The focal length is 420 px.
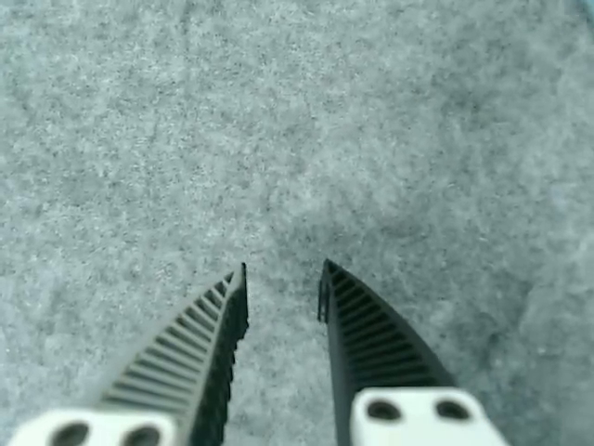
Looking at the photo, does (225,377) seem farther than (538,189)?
No

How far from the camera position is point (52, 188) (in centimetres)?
16.4

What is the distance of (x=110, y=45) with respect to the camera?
0.544 feet

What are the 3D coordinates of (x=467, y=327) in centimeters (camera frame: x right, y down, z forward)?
(6.2, 3.7, 15.1)

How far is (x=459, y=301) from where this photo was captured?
5.98 inches

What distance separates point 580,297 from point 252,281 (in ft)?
0.386

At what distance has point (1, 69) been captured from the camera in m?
0.168

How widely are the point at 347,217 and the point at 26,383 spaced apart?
138mm

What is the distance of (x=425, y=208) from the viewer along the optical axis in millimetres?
155

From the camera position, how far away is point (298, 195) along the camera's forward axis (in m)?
0.158

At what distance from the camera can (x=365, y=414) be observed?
7.4 centimetres

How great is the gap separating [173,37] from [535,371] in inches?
7.21

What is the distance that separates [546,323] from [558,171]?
0.180 feet

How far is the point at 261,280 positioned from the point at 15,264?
9.6 cm

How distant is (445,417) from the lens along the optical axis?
0.244 ft

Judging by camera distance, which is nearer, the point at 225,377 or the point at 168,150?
the point at 225,377

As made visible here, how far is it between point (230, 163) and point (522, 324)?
0.122 meters

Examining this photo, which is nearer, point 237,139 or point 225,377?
point 225,377

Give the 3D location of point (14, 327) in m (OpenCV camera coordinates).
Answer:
(-0.109, 0.040, 0.162)

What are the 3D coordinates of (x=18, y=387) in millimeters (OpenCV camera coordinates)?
(-107, 63, 160)

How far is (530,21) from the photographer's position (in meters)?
0.156
